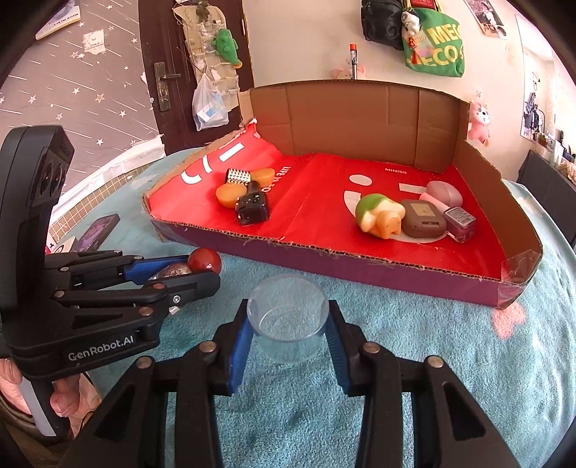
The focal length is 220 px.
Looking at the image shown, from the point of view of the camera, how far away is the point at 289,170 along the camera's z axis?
12.78 inches

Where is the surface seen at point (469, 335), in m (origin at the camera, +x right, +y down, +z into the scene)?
(0.132, 0.062, 0.112)

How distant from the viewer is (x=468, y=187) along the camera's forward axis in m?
0.208

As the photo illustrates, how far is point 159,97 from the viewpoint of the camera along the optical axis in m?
0.680

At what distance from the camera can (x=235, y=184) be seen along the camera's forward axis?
0.258m

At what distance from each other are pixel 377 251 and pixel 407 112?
23.8cm

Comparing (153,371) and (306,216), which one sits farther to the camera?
(306,216)

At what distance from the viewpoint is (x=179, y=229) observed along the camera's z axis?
189 millimetres

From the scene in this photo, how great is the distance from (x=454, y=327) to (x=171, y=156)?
70.7 cm

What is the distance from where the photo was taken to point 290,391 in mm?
111

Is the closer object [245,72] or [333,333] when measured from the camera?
[333,333]

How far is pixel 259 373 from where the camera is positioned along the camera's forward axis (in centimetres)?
12.1

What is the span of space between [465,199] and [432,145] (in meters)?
0.113

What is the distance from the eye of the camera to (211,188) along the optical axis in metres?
0.268

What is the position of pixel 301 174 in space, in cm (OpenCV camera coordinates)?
(1.8, -10.5, 29.6)

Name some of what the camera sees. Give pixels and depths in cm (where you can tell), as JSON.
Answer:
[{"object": "towel-covered bench", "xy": [459, 345], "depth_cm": 10.9}, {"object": "clear cup", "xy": [288, 317]}]

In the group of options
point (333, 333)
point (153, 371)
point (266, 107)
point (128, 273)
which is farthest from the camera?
point (266, 107)

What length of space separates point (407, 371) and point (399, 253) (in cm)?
13.0
